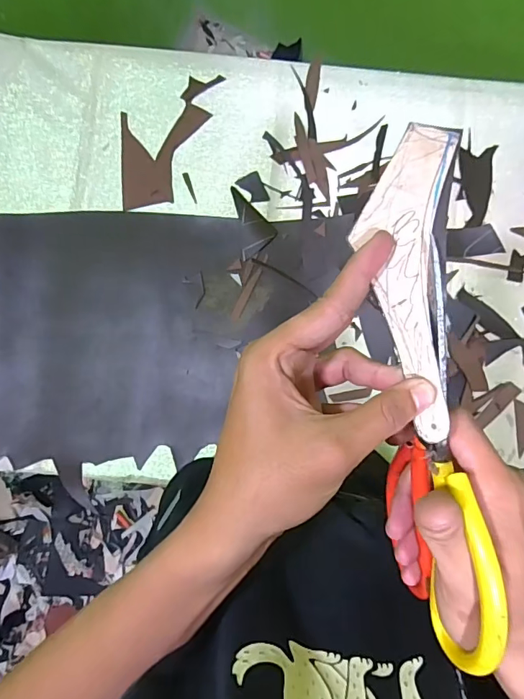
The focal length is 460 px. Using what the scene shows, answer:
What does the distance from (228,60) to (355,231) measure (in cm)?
53.9

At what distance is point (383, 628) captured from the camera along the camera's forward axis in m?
0.277

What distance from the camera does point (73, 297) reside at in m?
0.624

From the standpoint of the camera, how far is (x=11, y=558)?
1.275m

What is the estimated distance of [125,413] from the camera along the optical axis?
2.108 ft

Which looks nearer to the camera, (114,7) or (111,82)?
(111,82)

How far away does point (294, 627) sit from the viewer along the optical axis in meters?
0.269

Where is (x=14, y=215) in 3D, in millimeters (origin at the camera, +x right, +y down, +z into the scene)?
(-334, -180, 627)

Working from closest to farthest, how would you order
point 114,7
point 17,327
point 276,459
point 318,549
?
point 276,459 → point 318,549 → point 17,327 → point 114,7

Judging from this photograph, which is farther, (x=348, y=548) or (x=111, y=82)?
(x=111, y=82)

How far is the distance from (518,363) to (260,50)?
118.0 centimetres

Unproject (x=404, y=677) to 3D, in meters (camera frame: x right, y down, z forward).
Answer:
(0.075, 0.173, 0.244)

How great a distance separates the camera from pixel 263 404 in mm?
220

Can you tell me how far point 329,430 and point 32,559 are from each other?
137.8 cm

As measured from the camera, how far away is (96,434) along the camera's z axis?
63.6 centimetres

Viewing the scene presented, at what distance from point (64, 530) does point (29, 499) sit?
13.0 cm

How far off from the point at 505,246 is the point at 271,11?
3.379ft

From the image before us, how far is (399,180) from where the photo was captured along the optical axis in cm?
23.4

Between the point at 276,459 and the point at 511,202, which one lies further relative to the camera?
the point at 511,202

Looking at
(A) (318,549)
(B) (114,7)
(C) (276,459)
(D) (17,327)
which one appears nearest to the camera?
(C) (276,459)

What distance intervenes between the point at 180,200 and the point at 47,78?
0.248 m

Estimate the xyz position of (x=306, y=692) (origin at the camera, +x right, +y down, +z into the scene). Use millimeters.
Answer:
(22, 170, 231)

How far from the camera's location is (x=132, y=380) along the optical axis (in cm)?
64.2
